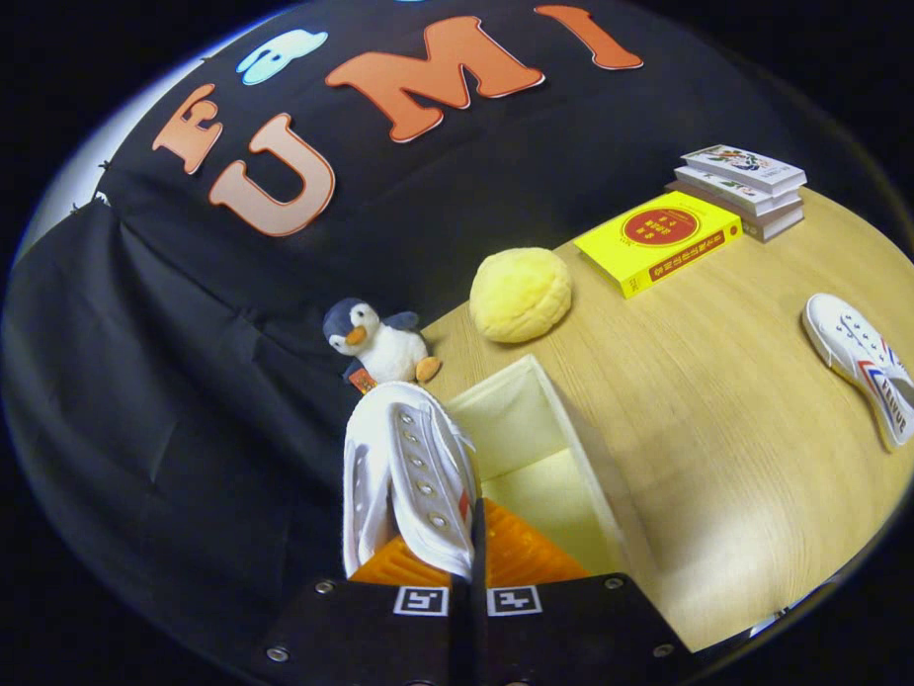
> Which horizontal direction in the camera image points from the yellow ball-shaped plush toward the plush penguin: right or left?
left
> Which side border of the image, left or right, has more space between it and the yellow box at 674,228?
left
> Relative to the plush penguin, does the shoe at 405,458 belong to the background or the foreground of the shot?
the foreground
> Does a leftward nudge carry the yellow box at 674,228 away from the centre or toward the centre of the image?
toward the centre
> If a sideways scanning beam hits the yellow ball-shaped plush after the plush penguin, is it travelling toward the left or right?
right
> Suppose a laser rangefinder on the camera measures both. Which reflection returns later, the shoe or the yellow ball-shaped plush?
the yellow ball-shaped plush
